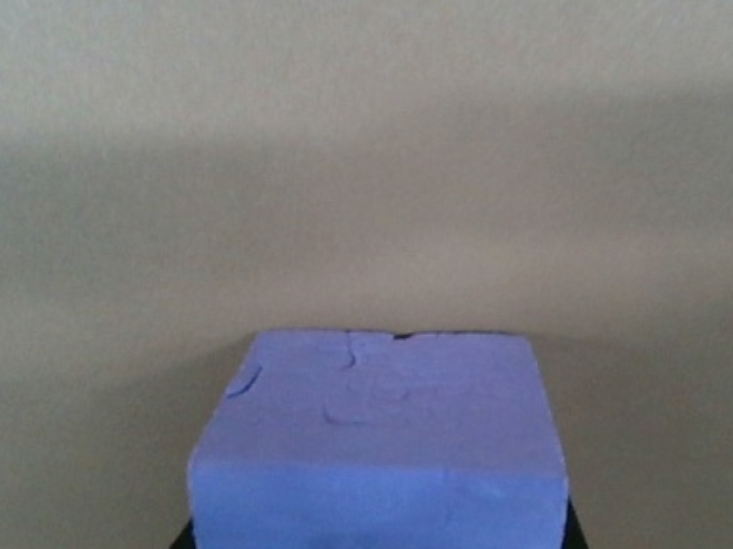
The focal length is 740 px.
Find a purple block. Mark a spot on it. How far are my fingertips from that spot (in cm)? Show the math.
Where the fingertips would meet: pixel (390, 541), depth ~ 16.4 cm
Purple block: pixel (378, 473), depth ~ 11.6 cm
Forward = object depth - fingertip depth = 11.6 - 16.4 = -4.8 cm
Right of the fingertips ~ 0.1 cm
Down from the fingertips ~ -2.9 cm
Distance = sqrt(forward**2 + right**2 + down**2) = sqrt((-4.8)**2 + 0.1**2 + (-2.9)**2) = 5.6 cm
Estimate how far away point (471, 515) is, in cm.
11.7
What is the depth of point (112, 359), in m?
0.163
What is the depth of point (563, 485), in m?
0.116
